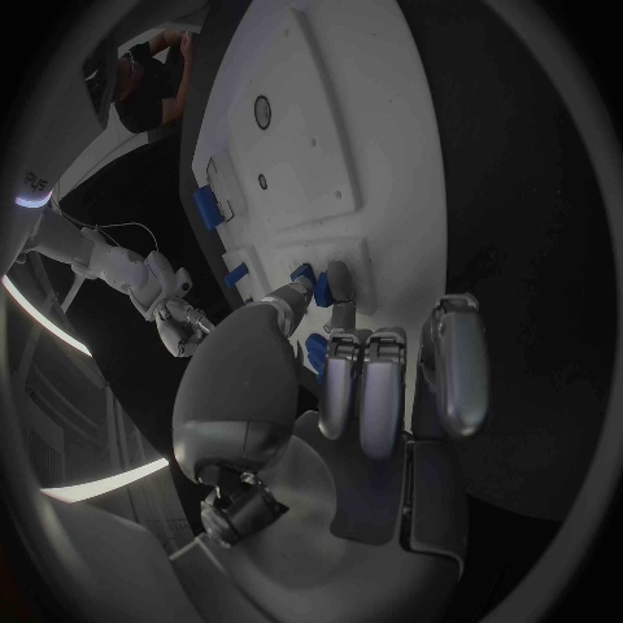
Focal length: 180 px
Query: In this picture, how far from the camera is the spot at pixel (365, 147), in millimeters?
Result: approx. 83 millimeters
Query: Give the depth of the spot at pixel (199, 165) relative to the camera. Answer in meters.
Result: approx. 0.244 meters
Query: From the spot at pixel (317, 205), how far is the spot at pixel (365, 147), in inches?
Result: approx. 1.9 inches
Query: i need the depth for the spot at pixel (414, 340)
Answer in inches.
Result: approx. 5.0 inches
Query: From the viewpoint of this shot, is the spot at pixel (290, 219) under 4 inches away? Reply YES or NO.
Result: NO
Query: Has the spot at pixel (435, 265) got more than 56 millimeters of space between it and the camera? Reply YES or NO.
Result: YES
